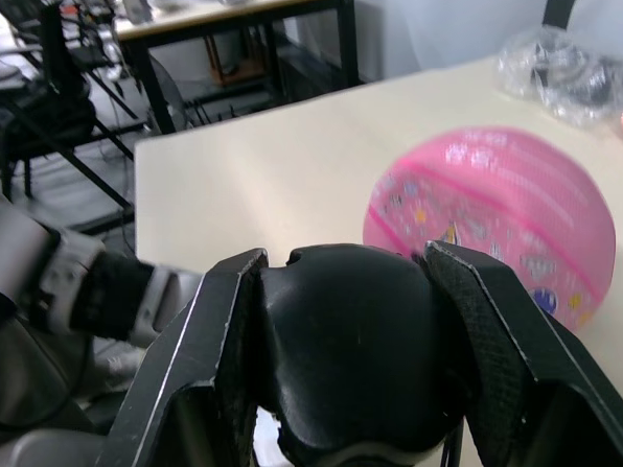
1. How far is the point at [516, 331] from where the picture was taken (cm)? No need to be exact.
Depth: 6 centimeters.
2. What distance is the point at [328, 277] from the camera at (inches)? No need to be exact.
The depth is 3 inches.
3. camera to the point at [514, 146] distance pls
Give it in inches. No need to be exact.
Approximately 10 inches.
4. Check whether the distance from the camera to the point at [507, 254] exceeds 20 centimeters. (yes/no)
Yes.
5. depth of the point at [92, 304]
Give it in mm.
About 268 millimeters.
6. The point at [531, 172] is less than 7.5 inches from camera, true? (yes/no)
No.
